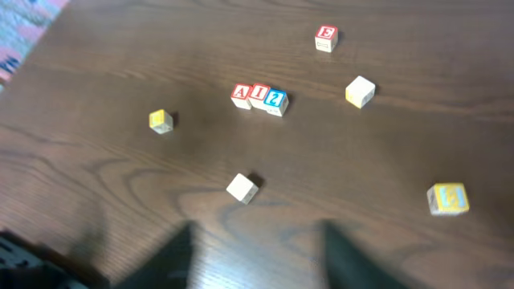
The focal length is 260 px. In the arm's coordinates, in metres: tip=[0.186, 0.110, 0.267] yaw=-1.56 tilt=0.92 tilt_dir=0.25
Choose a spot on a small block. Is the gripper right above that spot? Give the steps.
Small block: pixel (161, 120)
Going straight down, the gripper lands at: (319, 261)
Error right in the picture ≈ -0.254 m
Error up in the picture ≈ 0.232 m
Picture right, in the arm's axes = (cos(yaw), sin(yaw)) = (cos(-1.56), sin(-1.56)) = (0.011, -1.000)
Picture up, in the arm's axes = (-sin(yaw), cos(yaw)) = (1.000, 0.011)
Move = error right * picture right + error up * picture up = -0.254 * (0.011, -1.000) + 0.232 * (1.000, 0.011) = (0.229, 0.257) m
Target = tip + move = (0.186, 0.110) + (0.229, 0.257) = (0.415, 0.367) m
Distance to move = sqrt(0.229^2 + 0.257^2) = 0.344 m
Lined up (within 0.02 m)? 0.344 >= 0.02, so no
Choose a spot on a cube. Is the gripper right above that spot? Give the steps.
Cube: pixel (359, 89)
Going straight down, the gripper lands at: (319, 261)
Error right in the picture ≈ 0.083 m
Error up in the picture ≈ 0.232 m
Picture right, in the arm's axes = (cos(yaw), sin(yaw)) = (cos(-1.56), sin(-1.56)) = (0.011, -1.000)
Picture up, in the arm's axes = (-sin(yaw), cos(yaw)) = (1.000, 0.011)
Move = error right * picture right + error up * picture up = 0.083 * (0.011, -1.000) + 0.232 * (1.000, 0.011) = (0.233, -0.080) m
Target = tip + move = (0.186, 0.110) + (0.233, -0.080) = (0.419, 0.030) m
Distance to move = sqrt(0.233^2 + (-0.080)^2) = 0.246 m
Lined up (within 0.02 m)? 0.246 >= 0.02, so no
